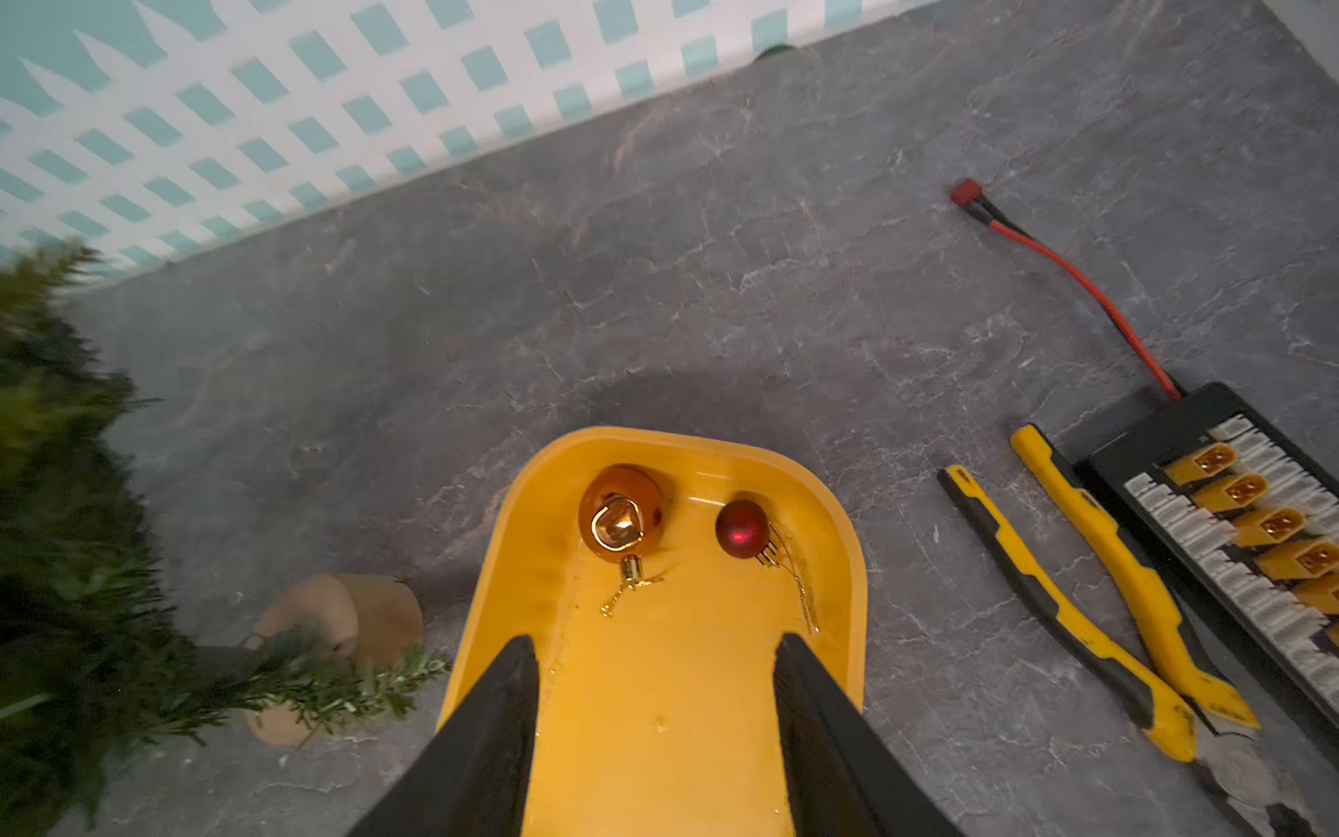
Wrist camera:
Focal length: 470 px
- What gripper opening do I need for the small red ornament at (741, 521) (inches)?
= 1.0
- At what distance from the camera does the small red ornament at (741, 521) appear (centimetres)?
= 23.1
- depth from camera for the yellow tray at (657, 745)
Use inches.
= 9.1
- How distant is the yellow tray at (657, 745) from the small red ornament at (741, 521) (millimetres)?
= 111
